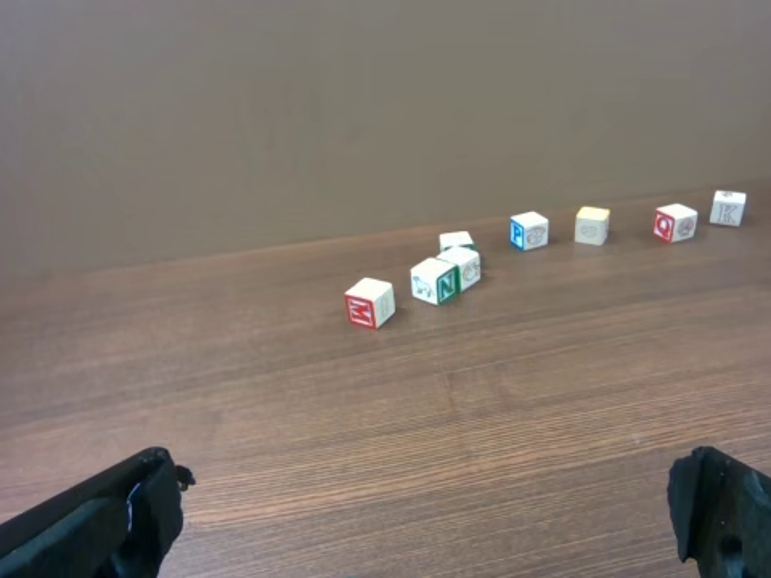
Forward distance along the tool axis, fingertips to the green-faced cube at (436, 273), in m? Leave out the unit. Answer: 0.351
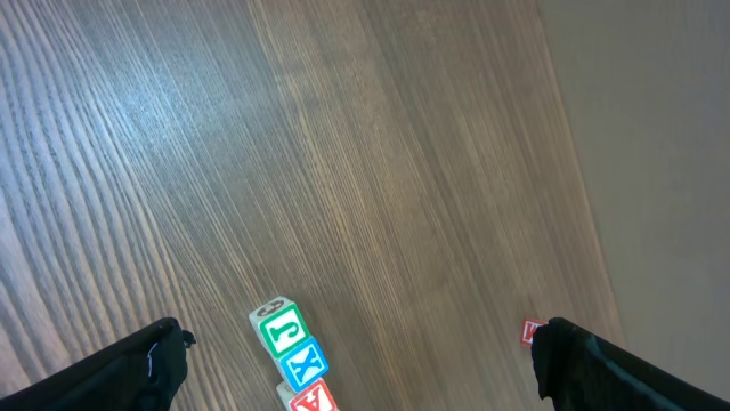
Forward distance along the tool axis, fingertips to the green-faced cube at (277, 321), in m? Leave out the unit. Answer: 0.125
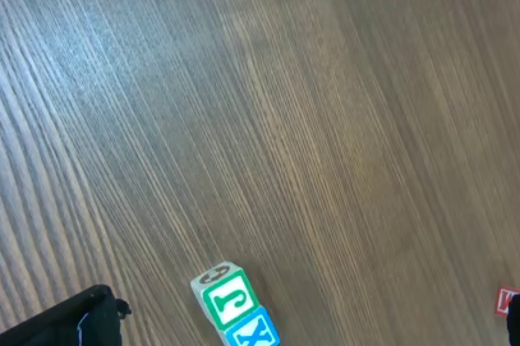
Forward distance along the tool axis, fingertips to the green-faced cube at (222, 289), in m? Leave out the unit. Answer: 0.125
